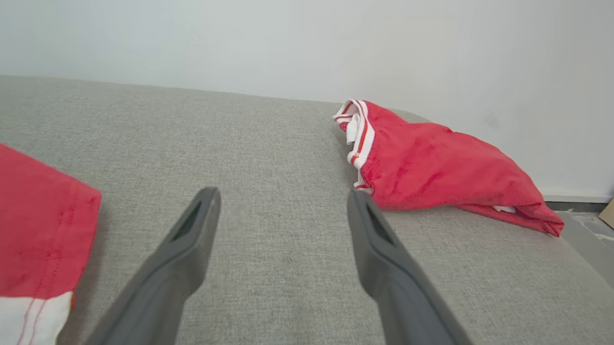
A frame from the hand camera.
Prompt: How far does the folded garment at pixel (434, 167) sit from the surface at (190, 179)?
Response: 0.201 meters

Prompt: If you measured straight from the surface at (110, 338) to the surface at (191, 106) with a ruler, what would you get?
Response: 0.327 meters

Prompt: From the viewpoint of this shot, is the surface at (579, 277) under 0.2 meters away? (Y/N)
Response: N

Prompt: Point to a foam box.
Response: I don't see the foam box anywhere in the frame.

